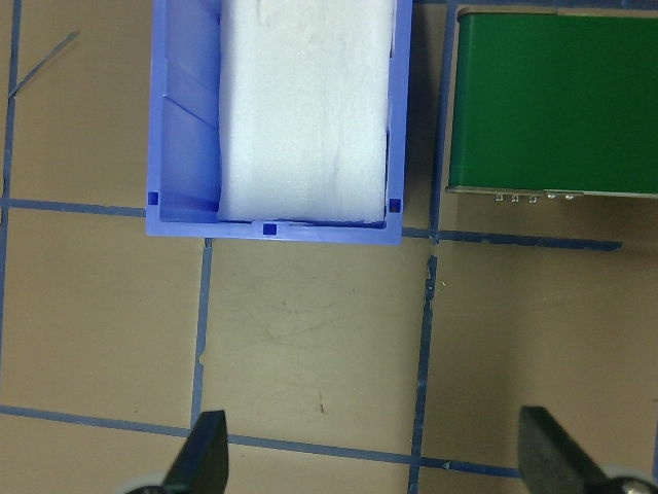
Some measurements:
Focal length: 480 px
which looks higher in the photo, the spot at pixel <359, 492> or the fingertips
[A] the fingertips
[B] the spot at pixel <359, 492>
[A]

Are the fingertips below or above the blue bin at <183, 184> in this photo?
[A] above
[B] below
[B]

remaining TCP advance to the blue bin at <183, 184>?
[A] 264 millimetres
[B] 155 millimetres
[A]

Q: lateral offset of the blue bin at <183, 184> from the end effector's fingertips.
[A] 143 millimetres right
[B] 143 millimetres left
[B]

